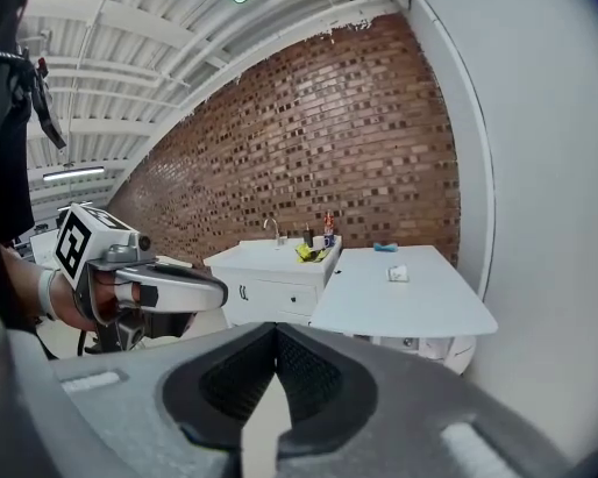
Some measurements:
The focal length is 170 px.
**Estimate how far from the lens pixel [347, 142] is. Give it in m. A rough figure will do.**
About 1.15 m.

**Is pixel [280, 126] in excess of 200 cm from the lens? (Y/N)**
N

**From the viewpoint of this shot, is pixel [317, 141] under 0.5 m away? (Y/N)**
N

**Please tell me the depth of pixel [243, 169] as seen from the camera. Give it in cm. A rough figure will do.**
Looks like 154 cm.

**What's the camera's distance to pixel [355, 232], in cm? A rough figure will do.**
Roughly 130 cm.

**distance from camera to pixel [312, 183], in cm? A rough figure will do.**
About 133 cm from the camera.

